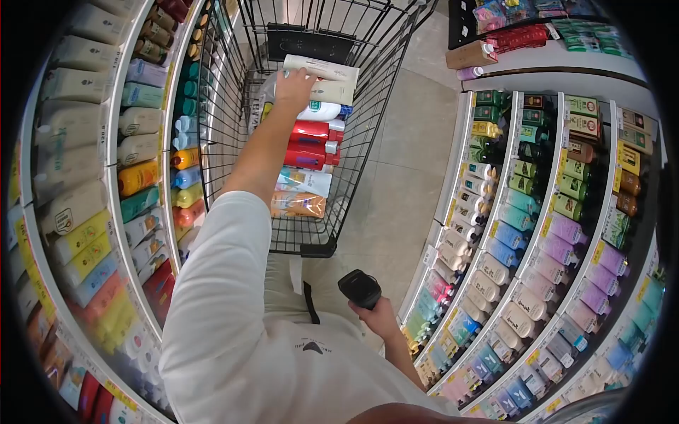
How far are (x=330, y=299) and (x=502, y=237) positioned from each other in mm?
897

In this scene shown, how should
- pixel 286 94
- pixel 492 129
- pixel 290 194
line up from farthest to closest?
1. pixel 492 129
2. pixel 290 194
3. pixel 286 94

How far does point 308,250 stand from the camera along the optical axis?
0.539 metres

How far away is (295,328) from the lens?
0.266m

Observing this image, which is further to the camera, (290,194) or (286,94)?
(290,194)

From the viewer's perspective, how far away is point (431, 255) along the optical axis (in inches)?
54.12

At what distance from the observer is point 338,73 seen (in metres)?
0.502

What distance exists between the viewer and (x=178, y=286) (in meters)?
0.154

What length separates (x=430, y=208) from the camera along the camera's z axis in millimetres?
1405

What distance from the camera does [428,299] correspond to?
1.382 metres

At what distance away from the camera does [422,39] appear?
0.953 m

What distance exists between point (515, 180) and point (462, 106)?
0.625 m

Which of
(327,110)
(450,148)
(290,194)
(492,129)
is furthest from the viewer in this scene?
(450,148)

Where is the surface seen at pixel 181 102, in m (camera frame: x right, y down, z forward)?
(-0.647, -0.470, 0.609)

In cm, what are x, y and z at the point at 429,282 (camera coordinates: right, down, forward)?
(62.2, 45.6, 140.1)

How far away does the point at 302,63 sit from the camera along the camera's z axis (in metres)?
0.464

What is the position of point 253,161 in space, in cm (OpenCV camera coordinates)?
(-11.7, -7.5, 26.9)

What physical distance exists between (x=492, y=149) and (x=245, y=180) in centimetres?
128.7

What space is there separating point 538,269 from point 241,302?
1092 millimetres

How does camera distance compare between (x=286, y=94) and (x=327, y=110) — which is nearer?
(x=286, y=94)

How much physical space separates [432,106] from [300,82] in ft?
3.425

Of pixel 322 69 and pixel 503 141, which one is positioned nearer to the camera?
pixel 322 69

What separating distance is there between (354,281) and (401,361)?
0.224m
